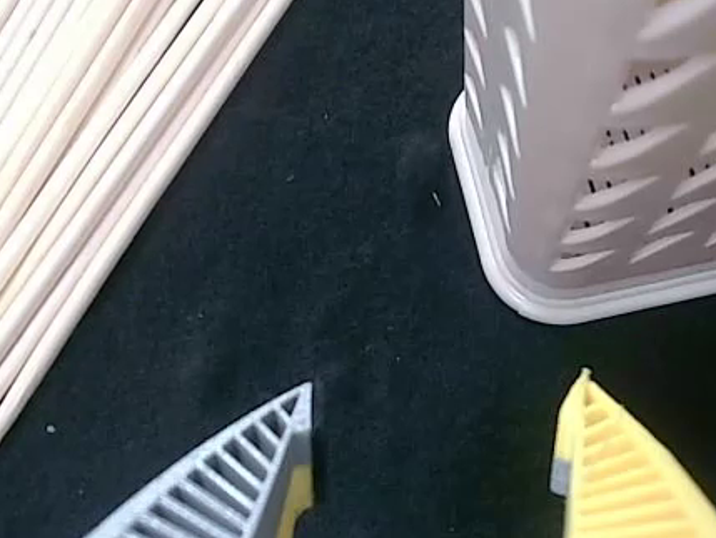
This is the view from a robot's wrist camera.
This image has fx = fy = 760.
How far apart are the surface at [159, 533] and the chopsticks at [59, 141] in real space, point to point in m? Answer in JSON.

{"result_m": 0.153}

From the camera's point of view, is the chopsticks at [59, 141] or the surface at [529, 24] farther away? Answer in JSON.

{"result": "chopsticks at [59, 141]"}

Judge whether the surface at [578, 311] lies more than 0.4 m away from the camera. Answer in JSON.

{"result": false}

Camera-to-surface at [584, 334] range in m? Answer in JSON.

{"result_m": 0.181}

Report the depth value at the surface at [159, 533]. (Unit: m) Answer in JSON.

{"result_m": 0.093}

